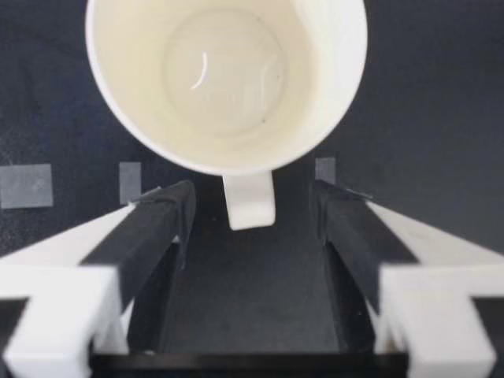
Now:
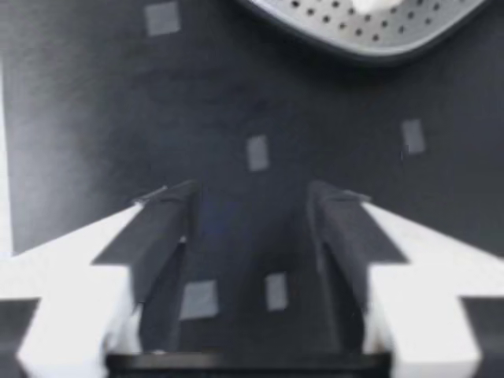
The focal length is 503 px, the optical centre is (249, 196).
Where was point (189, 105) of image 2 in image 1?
out of view
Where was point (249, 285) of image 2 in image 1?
[96, 175]
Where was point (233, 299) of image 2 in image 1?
[75, 191]
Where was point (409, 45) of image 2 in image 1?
out of view
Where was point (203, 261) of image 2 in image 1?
[37, 140]
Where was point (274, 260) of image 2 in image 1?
[130, 147]
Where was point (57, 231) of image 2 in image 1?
out of view
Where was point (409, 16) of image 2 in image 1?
out of view
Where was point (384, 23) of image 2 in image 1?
out of view
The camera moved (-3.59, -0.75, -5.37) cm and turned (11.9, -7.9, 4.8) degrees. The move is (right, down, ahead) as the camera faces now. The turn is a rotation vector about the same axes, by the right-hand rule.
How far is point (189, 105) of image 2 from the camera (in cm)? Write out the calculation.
Match in image 1: out of view, so can't triangulate
Depth by eye ~ 29.4 cm
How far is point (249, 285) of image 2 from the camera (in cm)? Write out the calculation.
Match in image 1: (96, 175)
Lens distortion: small
With the camera's turn undone = (96, 175) rotated by (-11.9, 7.9, -4.8) degrees = (171, 289)
Shift in x = 171 - 249 = -78 px
Pixels from centre = 171 - 249 = -78 px
Depth = (focal length * move right - pixels from centre * move ahead) / shift = (503 * (-3.59) - (-78) * (-5.37)) / (-78) = (-1805.77 - 418.86) / (-78) = -2224.63 / (-78) = 28.5 cm
